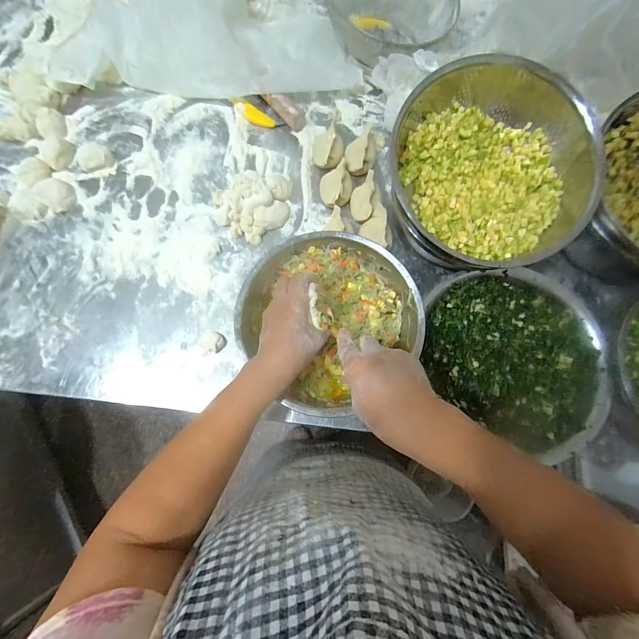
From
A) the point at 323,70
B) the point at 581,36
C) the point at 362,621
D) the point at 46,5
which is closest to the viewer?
the point at 362,621

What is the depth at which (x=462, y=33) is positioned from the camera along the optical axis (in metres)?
0.688

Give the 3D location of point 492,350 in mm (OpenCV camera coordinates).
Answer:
(263, 46, 471)

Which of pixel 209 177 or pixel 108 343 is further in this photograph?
pixel 209 177

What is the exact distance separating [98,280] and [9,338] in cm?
16.1

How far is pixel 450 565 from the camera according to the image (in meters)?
0.219

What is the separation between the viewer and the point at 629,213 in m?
0.475

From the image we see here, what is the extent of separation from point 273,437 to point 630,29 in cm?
135.5

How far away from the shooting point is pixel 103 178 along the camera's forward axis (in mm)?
580

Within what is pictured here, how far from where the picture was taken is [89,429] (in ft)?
3.942

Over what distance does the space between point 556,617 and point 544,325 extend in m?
0.361

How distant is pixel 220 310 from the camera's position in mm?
531

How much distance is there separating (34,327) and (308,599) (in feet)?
1.933

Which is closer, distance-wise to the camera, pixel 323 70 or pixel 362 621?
pixel 362 621

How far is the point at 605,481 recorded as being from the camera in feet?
2.746

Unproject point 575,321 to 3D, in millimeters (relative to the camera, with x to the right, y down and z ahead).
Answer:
(372, 2, 450)

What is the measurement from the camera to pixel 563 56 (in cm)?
47.0

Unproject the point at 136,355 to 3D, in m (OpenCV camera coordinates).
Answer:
(-0.301, 0.059, 0.507)

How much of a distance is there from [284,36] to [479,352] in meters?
0.710

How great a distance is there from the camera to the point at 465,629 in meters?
0.174

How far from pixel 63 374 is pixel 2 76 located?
64.1 centimetres

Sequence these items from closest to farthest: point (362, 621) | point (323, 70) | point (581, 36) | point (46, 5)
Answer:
point (362, 621) < point (581, 36) < point (323, 70) < point (46, 5)
